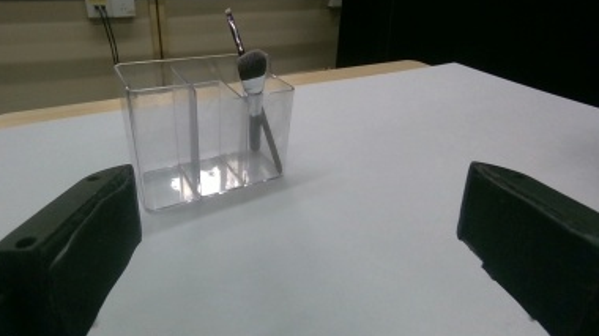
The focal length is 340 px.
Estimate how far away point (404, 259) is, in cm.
24.3
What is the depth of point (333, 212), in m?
0.28
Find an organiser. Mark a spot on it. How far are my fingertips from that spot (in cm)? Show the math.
Where the fingertips would meet: pixel (294, 177), depth: about 11.4 cm
Organiser: pixel (196, 156), depth: about 26.0 cm
Forward = object depth - fingertip depth = 26.0 - 11.4 = 14.6 cm
Right of the fingertips: about -6.2 cm
Down from the fingertips: about -0.6 cm
Straight-line distance = sqrt(forward^2 + right^2 + down^2) = sqrt(14.6^2 + (-6.2)^2 + (-0.6)^2) = 15.9 cm
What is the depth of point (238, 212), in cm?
27.6
